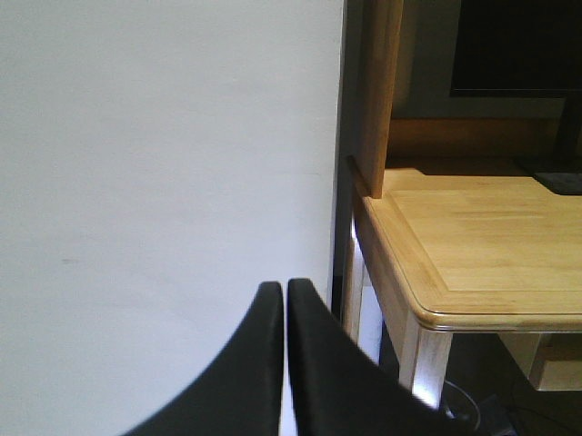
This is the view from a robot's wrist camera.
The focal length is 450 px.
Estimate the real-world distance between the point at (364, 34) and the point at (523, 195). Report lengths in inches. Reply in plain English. Close to 15.2 inches.
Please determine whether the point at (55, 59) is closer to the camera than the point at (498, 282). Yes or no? No.
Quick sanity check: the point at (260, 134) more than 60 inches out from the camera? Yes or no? No.
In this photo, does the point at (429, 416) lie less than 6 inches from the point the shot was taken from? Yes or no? Yes.
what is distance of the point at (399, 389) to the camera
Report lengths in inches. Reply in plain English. 2.7 inches, roughly.
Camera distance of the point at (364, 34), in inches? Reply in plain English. Close to 31.6 inches.
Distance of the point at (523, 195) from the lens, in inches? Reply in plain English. Maybe 29.6 inches.
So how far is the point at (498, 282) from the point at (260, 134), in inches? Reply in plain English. Around 15.6 inches, point to point.
